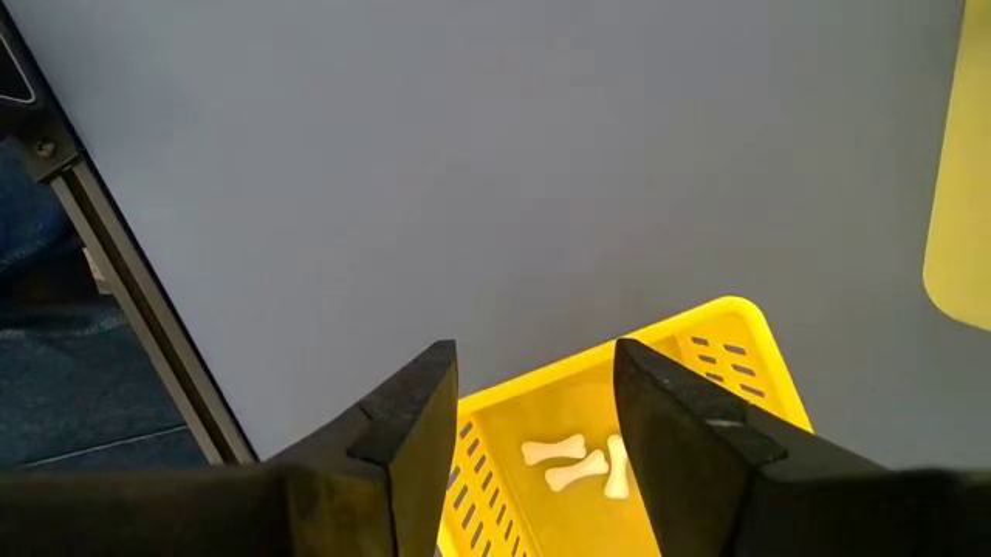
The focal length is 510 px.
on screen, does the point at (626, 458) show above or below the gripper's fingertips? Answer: below
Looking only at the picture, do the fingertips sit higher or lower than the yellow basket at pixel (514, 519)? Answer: higher
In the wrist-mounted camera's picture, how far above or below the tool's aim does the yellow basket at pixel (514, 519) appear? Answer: down 10.8 cm
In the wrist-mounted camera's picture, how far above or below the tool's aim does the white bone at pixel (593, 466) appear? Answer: down 8.5 cm
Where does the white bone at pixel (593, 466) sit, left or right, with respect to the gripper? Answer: right
